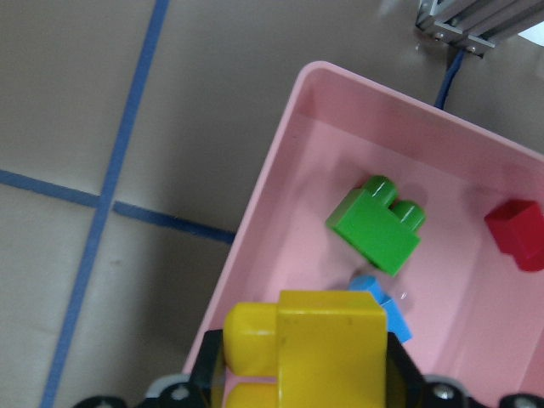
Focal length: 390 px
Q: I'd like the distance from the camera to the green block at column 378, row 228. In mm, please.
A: ~278 millimetres
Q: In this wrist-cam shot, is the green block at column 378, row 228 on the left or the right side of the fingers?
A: right
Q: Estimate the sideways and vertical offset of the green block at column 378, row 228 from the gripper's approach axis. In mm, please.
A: right 61 millimetres / up 29 millimetres
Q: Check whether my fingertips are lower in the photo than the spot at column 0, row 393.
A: no
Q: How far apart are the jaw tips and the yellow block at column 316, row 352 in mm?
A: ~24 millimetres
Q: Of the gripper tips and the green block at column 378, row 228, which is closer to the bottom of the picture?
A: the gripper tips
